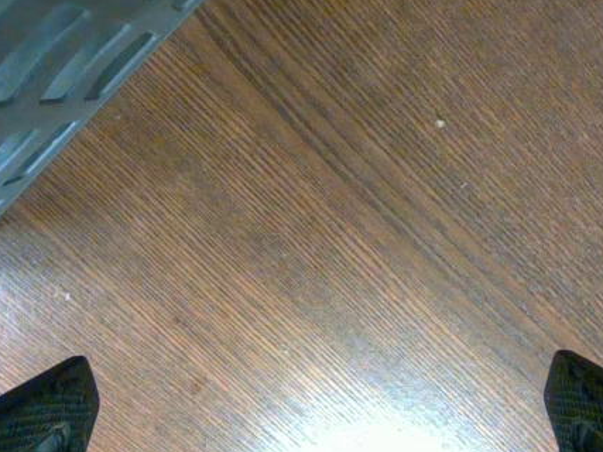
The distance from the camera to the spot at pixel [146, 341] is 209 millimetres.
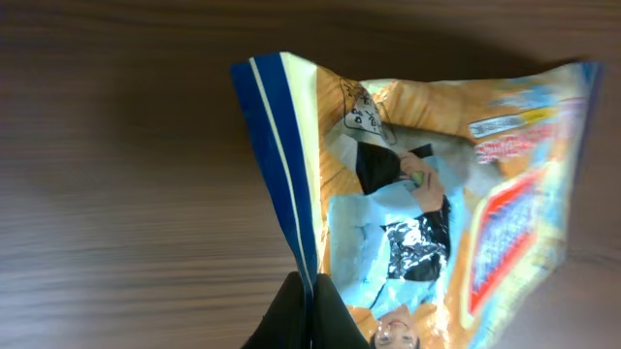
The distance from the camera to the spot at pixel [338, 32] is 167 millimetres.
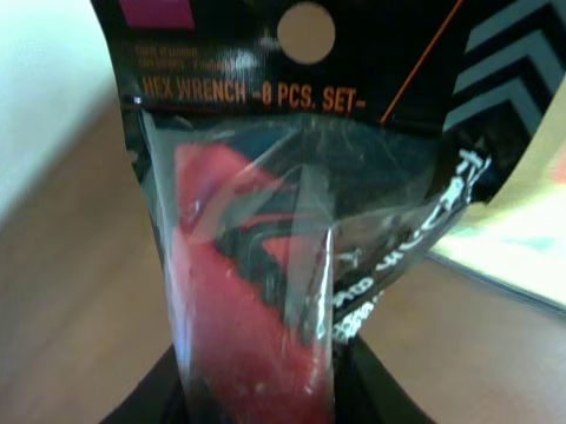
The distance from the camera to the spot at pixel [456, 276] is 243 millimetres.
